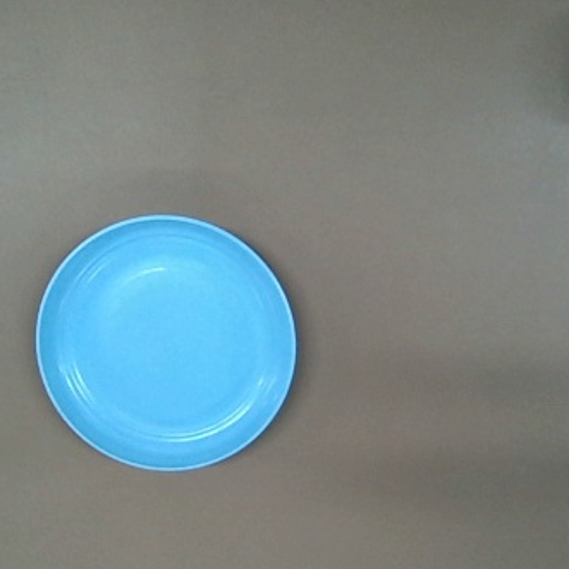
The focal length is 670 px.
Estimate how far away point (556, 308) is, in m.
0.522
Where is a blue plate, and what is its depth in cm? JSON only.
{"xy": [167, 342], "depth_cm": 52.6}
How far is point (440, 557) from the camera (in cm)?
56.6
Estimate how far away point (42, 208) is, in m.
0.511
